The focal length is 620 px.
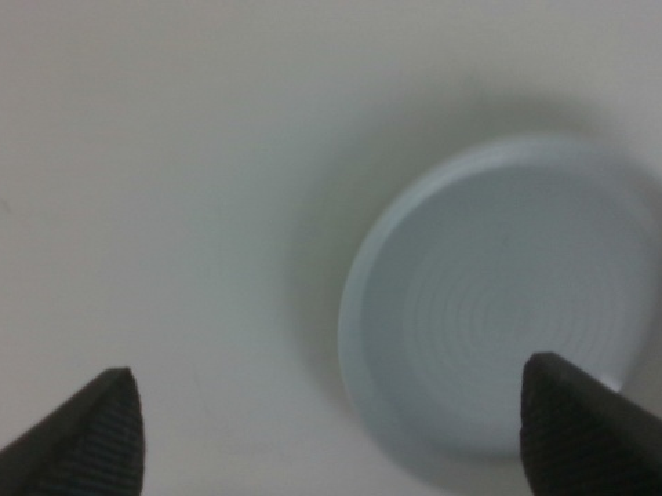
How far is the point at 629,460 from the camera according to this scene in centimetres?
8.3

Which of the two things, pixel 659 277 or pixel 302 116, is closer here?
pixel 302 116

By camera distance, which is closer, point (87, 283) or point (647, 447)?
point (647, 447)

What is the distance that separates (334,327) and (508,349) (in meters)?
0.088

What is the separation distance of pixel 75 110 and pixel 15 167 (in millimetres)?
36

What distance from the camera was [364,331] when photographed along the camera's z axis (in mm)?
304

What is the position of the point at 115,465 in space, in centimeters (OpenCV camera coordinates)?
(-3.6, 3.6, 10.3)

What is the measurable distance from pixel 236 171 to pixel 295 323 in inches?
3.08

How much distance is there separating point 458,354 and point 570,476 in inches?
8.37

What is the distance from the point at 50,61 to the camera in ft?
0.893

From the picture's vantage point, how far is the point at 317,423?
1.019 feet

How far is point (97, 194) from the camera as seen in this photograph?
28.2 centimetres

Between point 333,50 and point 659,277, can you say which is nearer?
point 333,50

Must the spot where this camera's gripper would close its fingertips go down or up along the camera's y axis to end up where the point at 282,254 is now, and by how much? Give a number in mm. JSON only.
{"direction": "up", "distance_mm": 28}

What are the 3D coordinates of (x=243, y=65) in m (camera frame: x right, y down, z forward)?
(-0.040, -0.084, 0.285)

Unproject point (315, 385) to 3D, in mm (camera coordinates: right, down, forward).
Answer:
(-8, 68, 308)

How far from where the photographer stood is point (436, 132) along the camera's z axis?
0.301m

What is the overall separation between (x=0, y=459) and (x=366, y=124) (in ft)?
0.778

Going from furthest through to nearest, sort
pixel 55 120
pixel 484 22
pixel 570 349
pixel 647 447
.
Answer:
pixel 570 349 → pixel 484 22 → pixel 55 120 → pixel 647 447

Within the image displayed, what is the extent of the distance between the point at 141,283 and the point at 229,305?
42 millimetres

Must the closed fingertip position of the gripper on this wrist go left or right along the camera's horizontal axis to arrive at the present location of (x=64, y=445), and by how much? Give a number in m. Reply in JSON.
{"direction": "left", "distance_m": 0.038}

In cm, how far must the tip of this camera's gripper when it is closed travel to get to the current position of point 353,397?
18.6

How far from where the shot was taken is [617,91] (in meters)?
0.311

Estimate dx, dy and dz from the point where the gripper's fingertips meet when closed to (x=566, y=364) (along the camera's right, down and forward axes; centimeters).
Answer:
(4.1, -1.0, -0.7)

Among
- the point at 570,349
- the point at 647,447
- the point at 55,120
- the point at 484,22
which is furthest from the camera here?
the point at 570,349

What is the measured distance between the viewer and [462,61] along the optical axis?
0.299 meters

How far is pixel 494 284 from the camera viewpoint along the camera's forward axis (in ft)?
1.022
